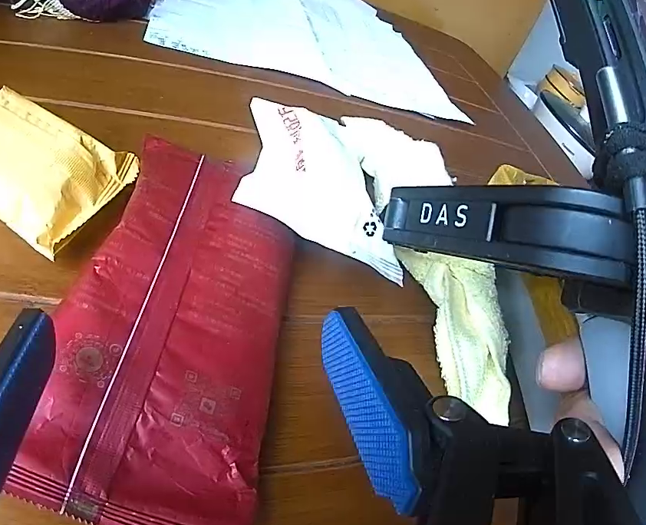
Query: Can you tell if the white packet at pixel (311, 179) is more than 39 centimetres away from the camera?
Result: Nope.
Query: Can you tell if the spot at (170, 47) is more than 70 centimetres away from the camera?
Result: Nope.
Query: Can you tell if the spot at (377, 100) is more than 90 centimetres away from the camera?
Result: Nope.
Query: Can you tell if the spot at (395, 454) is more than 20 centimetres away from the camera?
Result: Nope.
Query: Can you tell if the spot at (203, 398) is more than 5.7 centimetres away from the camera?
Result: Yep.
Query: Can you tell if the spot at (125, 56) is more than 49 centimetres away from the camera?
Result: Nope.
